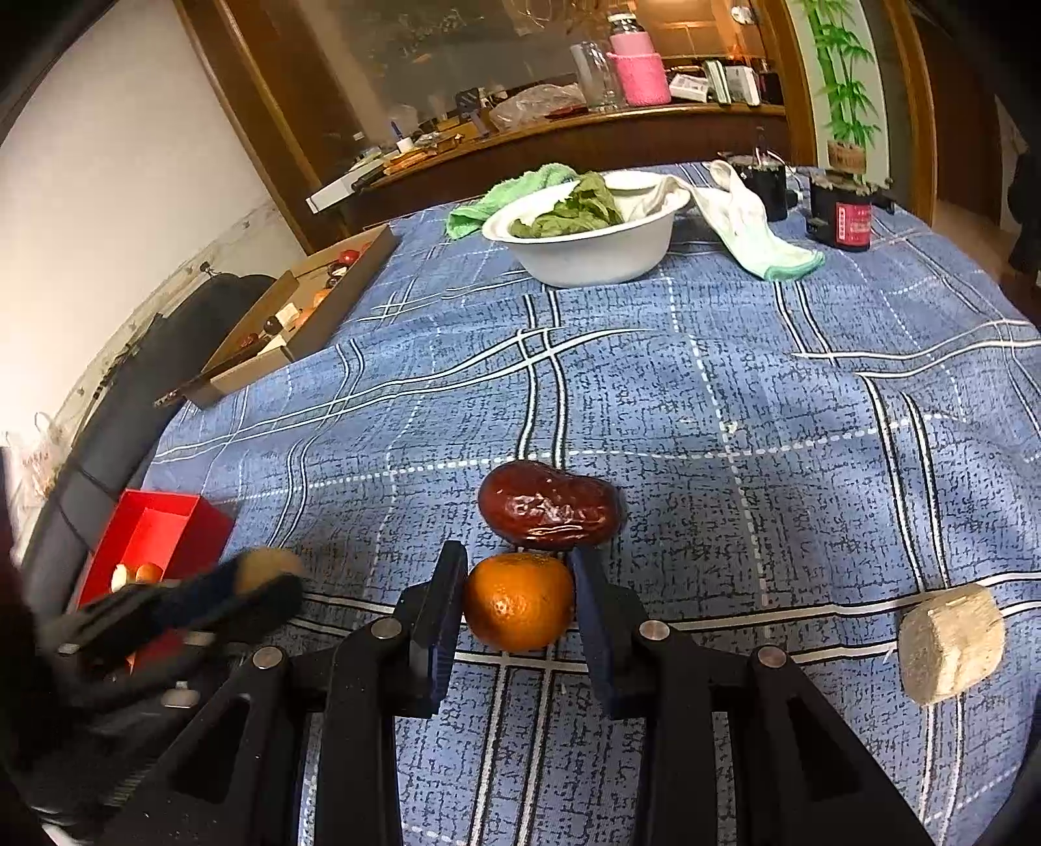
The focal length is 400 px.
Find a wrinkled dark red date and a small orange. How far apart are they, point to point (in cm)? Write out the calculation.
Wrinkled dark red date: at (550, 504), depth ~ 13.2 cm
Small orange: at (518, 601), depth ~ 10.1 cm
Offset in the image plane ~ 2.4 cm
Depth offset = 13.2 - 10.1 = 3.1 cm
Straight-line distance = sqrt(offset in the image plane**2 + depth offset**2) = sqrt(2.4**2 + 3.1**2) = 3.9 cm
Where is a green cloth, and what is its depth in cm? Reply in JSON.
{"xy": [513, 189], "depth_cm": 41.2}
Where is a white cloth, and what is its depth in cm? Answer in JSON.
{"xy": [747, 228], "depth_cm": 21.2}
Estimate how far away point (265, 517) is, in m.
0.22
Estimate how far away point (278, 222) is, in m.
1.21
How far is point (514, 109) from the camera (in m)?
0.66
